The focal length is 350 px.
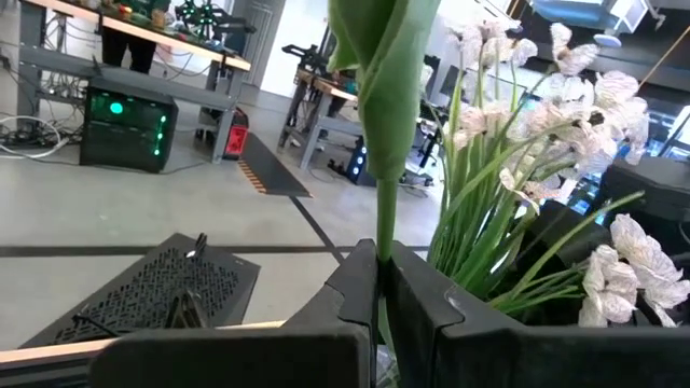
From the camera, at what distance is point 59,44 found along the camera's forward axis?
219.2 centimetres

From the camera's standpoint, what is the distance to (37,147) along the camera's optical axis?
2201 millimetres

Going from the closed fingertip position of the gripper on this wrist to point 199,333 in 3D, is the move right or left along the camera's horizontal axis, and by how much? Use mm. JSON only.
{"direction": "left", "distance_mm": 25}

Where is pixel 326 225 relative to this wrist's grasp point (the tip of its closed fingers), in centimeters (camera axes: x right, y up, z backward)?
(-18.6, -20.2, -263.4)

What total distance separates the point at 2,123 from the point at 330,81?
263.1 centimetres

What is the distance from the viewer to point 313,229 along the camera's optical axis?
261.7 cm

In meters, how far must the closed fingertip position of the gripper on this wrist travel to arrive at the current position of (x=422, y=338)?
0.044

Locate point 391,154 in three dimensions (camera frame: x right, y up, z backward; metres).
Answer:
(0.011, 0.011, -0.087)

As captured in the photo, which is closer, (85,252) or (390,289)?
(390,289)

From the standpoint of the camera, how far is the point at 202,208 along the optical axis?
7.580ft

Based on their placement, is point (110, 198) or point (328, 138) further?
point (328, 138)

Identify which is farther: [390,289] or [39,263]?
[39,263]

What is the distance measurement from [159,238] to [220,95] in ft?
4.682

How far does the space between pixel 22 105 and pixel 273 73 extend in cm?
316.5

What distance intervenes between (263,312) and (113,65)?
2.046 meters

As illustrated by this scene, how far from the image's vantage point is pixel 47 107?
2411mm

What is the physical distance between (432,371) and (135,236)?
2082 millimetres

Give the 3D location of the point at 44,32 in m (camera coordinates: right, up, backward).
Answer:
(-1.860, 1.009, -2.116)

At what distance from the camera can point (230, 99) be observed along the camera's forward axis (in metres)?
2.871

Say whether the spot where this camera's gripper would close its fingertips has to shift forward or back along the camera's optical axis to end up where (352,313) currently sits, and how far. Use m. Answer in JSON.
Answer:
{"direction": "back", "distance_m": 0.047}

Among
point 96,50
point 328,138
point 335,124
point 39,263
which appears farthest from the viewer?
point 328,138

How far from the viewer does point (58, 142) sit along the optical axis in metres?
2.296

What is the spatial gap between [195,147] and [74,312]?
2.826m

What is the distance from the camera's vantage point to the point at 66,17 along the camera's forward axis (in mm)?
2164

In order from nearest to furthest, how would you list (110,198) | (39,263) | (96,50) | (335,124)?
1. (39,263)
2. (110,198)
3. (96,50)
4. (335,124)

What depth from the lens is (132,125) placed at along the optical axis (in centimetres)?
231.2

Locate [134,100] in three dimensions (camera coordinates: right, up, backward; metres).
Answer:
(-1.400, 0.633, -2.260)
